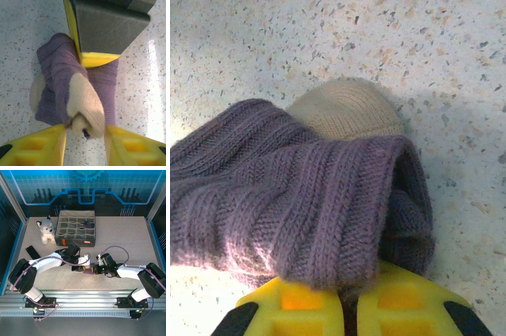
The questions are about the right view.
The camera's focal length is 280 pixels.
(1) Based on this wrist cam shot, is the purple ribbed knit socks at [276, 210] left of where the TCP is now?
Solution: Yes
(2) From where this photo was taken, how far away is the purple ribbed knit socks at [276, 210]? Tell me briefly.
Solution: Its depth is about 3 inches.
